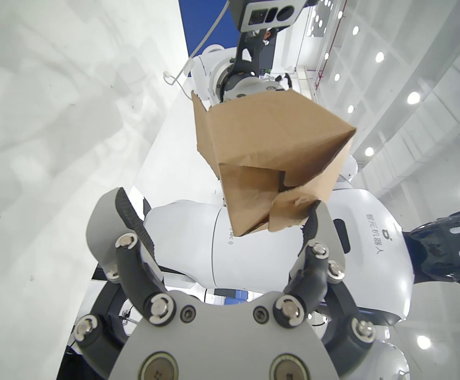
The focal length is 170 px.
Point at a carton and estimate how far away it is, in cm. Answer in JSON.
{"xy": [273, 143], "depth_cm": 8.8}
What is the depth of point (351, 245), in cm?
30.9
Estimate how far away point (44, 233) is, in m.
0.178
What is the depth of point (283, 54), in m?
6.323
